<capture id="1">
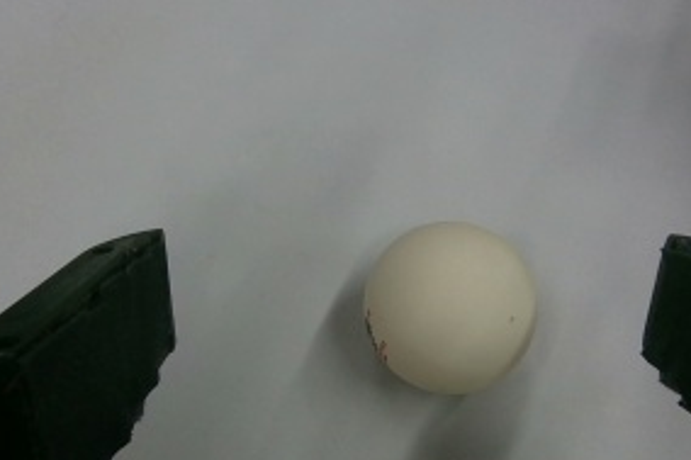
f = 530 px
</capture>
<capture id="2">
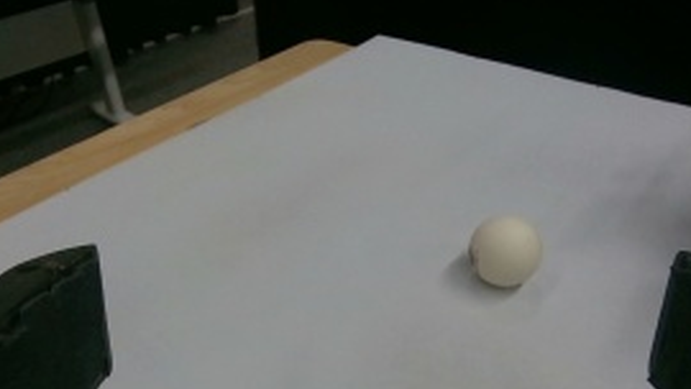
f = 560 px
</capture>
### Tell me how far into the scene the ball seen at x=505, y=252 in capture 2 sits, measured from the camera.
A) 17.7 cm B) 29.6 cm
B

